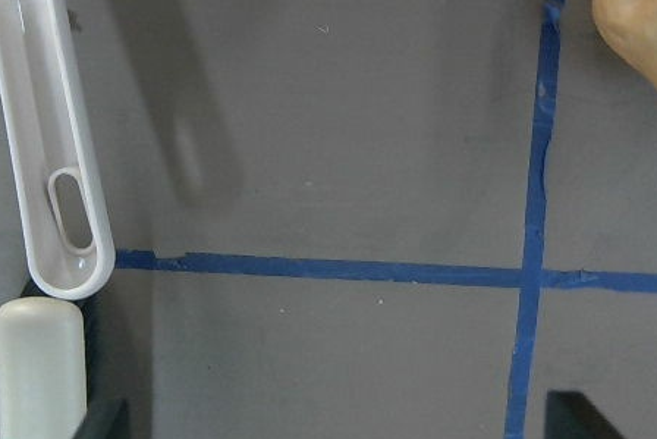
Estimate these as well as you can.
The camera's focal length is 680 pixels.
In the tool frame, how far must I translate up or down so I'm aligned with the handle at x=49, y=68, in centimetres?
8.6 centimetres up
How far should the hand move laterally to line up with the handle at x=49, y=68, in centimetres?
10.3 centimetres left
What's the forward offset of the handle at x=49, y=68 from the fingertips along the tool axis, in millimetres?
around 114 millimetres
